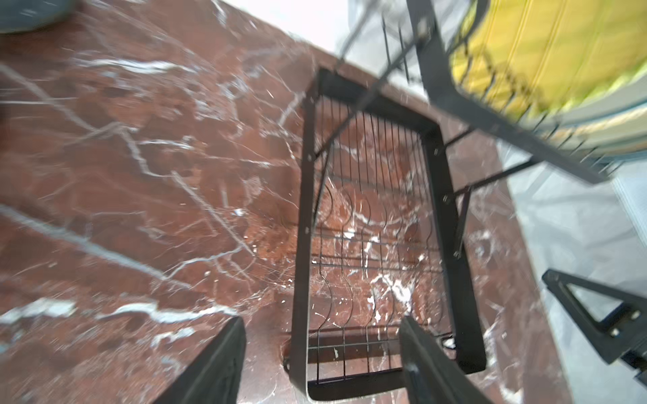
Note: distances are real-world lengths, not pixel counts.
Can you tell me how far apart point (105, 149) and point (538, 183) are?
96.4 centimetres

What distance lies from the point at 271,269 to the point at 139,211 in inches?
6.44

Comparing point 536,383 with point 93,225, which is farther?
point 536,383

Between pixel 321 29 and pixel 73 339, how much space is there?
0.583 m

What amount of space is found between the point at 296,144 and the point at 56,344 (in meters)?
0.333

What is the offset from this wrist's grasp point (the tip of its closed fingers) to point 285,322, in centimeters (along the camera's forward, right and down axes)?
(19.2, -4.6, 9.3)

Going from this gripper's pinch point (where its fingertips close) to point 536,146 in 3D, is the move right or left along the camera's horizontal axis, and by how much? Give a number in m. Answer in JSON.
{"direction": "right", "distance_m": 0.172}

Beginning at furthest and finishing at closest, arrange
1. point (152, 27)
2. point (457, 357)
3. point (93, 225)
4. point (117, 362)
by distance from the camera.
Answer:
point (457, 357), point (152, 27), point (93, 225), point (117, 362)

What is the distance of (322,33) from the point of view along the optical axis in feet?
1.605

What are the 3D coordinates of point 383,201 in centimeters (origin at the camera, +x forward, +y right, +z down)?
(42.5, 11.5, 0.0)

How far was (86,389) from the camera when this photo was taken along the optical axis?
7.83 inches

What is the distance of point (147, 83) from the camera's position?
11.89 inches

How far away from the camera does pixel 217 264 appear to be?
0.273m

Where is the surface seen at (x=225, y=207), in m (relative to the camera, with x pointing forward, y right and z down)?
(0.298, -0.126, 0.008)

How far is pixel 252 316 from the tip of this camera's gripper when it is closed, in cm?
21.2

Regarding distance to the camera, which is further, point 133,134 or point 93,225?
point 133,134

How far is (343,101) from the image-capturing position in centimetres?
42.1

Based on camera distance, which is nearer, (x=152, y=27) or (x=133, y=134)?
(x=133, y=134)

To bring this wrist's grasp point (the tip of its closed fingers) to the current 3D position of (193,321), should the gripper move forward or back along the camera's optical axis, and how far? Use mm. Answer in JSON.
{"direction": "forward", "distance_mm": 151}

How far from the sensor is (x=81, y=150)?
24.9cm

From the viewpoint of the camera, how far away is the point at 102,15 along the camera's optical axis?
304 millimetres

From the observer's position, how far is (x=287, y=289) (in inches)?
11.81

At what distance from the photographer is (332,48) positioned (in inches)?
20.35

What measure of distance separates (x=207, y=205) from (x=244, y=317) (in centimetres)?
13.7

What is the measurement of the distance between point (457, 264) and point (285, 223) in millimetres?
298

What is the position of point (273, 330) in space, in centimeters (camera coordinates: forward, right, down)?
(27.8, -5.9, 14.9)

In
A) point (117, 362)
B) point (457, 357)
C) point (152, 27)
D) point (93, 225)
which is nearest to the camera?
point (117, 362)
